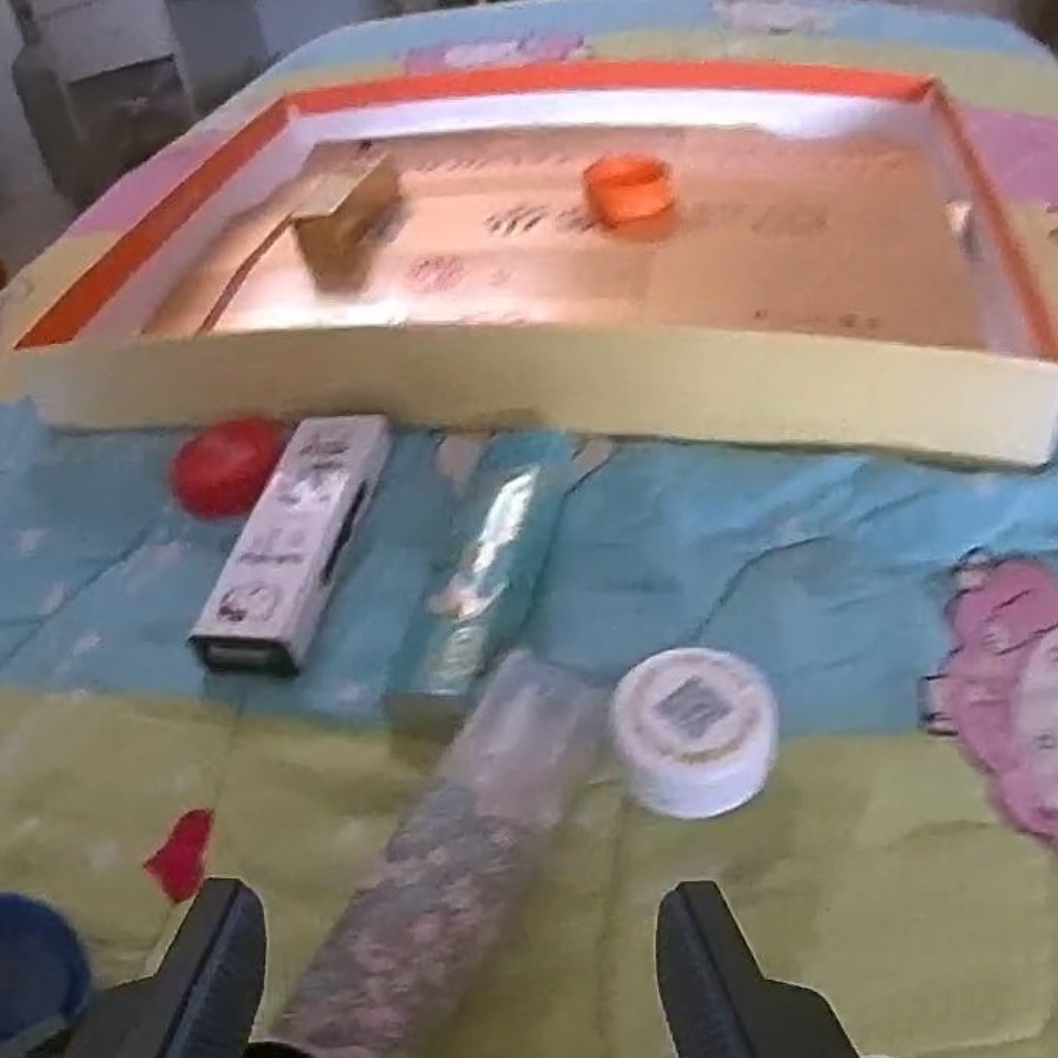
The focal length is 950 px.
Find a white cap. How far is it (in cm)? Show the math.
Position in the image: (694, 716)
Opposite edges: (686, 647), (705, 818)
Apparent size = √((705 - 686)² + (818 - 647)²) = 172 px
Actual size ≈ 3.2 cm
Distance = focal length · actual size / apparent size = 950 · 3.2 / 172 = 17.7 cm
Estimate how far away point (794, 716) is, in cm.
17.4
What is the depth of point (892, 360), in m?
0.192
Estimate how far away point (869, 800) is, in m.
0.159
